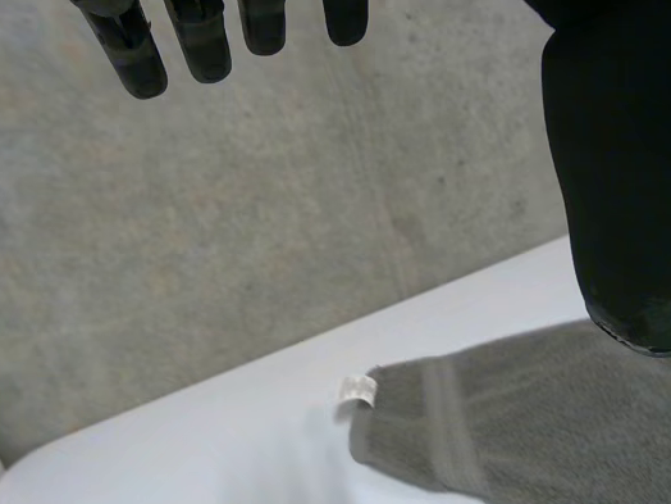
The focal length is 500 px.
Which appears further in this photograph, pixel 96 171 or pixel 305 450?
pixel 96 171

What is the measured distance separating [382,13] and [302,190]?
258mm

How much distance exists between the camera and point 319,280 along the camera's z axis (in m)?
0.713

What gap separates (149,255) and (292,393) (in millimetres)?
251

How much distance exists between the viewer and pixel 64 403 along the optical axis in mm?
669

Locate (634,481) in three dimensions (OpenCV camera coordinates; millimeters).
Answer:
(213, 164, 347)

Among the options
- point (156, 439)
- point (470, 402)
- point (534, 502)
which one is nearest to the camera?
point (534, 502)

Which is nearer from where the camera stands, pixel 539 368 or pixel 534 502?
pixel 534 502

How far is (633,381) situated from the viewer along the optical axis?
437mm

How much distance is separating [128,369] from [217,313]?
13.3cm

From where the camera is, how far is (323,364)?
25.73 inches

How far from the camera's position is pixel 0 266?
0.619m

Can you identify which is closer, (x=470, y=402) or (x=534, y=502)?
(x=534, y=502)

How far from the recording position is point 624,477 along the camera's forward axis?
0.354 meters

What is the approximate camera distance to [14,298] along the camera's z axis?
630 mm

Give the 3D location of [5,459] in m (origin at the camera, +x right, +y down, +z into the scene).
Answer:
(-0.409, 0.258, 0.655)

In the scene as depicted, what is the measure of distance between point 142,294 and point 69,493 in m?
0.231

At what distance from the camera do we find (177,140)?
63.3 cm

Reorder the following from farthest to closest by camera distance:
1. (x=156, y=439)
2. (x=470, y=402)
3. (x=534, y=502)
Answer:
(x=156, y=439), (x=470, y=402), (x=534, y=502)

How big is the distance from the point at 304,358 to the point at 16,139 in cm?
43.3

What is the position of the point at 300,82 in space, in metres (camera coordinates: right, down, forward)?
(-0.045, -0.221, 0.652)

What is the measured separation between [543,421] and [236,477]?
30.0 centimetres

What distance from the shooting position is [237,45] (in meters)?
0.624
